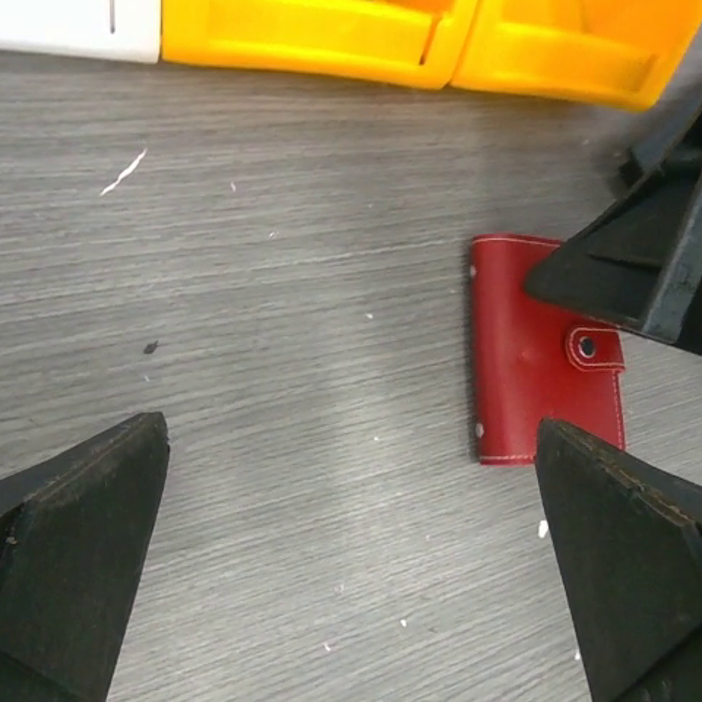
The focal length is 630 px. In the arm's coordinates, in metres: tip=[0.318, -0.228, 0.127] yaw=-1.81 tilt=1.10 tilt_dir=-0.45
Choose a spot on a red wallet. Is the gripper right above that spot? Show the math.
Red wallet: at (549, 354)
Where the gripper would land: (243, 446)
Offset right in the image ≈ 0.133 m
Offset up in the image ≈ 0.042 m
Image right, in the arm's axes = (cos(yaw), sin(yaw)) = (cos(-1.81), sin(-1.81)) = (-0.237, -0.972)
Image up, in the arm's axes = (-sin(yaw), cos(yaw)) = (0.972, -0.237)
Move = offset right * image right + offset up * image up = 0.133 * (-0.237, -0.972) + 0.042 * (0.972, -0.237) = (0.009, -0.139) m
New position = tip + move = (0.318, -0.228) + (0.009, -0.139) = (0.327, -0.367) m
Length of the move = sqrt(0.009^2 + (-0.139)^2) = 0.139 m
Lined up (within 0.02 m)? 0.139 >= 0.02, so no
